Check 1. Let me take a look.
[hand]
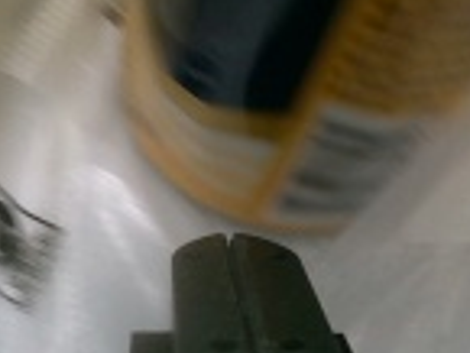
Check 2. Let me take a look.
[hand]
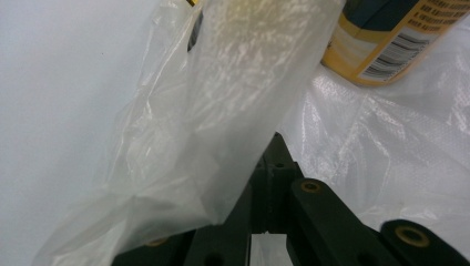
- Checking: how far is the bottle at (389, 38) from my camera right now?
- 10.2 cm
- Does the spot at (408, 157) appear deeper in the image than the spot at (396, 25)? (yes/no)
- yes
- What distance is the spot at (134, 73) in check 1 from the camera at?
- 10.7 cm
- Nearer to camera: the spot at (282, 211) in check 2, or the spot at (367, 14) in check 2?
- the spot at (282, 211) in check 2
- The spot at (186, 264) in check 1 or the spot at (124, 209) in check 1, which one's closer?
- the spot at (186, 264) in check 1
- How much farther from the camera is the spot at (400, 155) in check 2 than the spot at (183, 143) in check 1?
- 2.1 cm
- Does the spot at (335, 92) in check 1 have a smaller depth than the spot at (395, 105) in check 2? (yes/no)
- yes
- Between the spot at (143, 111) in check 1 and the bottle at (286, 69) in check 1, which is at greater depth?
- the spot at (143, 111) in check 1
